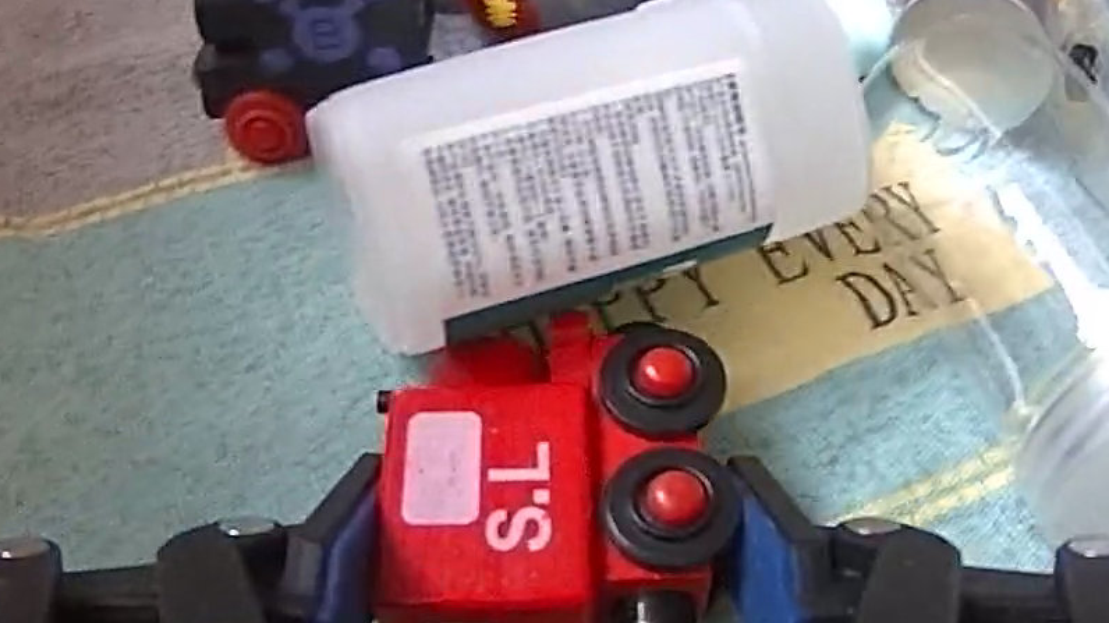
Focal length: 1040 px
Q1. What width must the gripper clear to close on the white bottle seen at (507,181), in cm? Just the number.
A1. 3.9

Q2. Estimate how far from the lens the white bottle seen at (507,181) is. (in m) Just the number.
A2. 0.150

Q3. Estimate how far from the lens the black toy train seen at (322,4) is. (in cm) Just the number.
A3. 19.9

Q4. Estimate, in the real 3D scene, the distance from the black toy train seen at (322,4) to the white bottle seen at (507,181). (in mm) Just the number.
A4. 73

